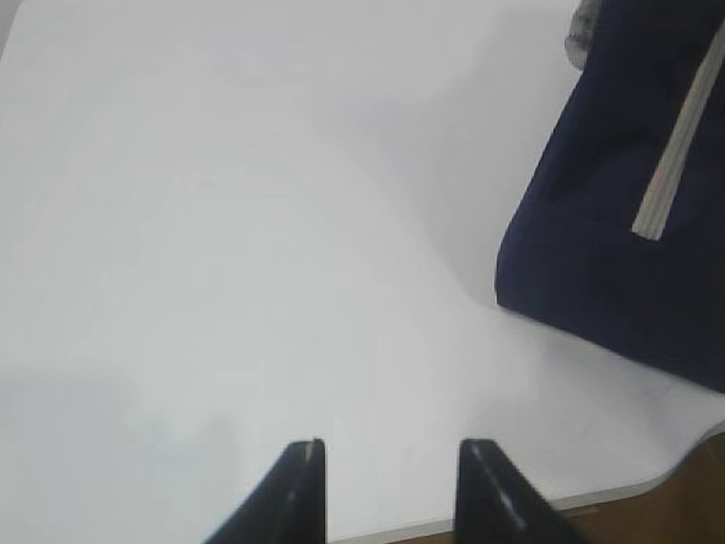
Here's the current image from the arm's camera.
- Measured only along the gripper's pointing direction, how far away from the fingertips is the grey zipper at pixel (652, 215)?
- 19.9cm.
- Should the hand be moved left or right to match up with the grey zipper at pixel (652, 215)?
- Right.
